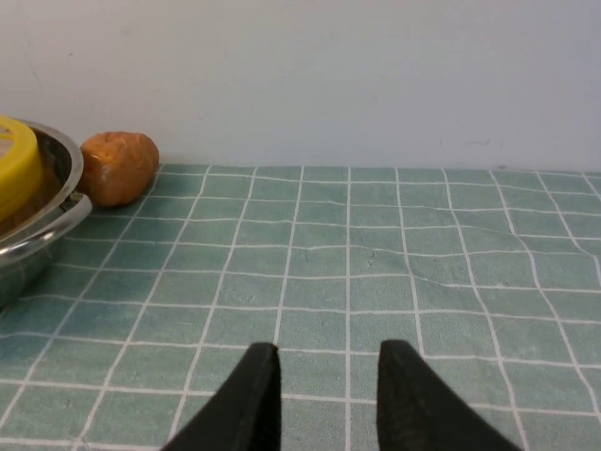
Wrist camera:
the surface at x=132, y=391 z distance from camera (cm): 34.5
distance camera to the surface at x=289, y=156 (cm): 60.6
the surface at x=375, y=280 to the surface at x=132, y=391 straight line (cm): 19.1
